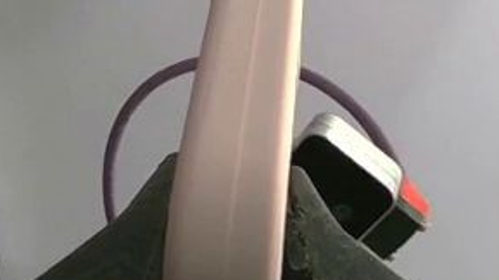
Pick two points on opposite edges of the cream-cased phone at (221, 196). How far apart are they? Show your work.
Actual size ≈ 1.2 cm
Edges: (173, 192), (285, 202)
Size in the image = sqrt((285 - 173)^2 + (202 - 192)^2) = 112 px
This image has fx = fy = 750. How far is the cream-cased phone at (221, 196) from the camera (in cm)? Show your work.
Depth = focal length * actual size / size in the image = 750 * 1.2 / 112 = 8.0 cm
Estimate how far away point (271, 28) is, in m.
0.096
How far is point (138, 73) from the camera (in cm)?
81.3
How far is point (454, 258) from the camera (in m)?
0.808
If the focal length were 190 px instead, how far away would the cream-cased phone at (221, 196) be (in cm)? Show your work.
Depth = focal length * actual size / size in the image = 190 * 1.2 / 112 = 2.0 cm
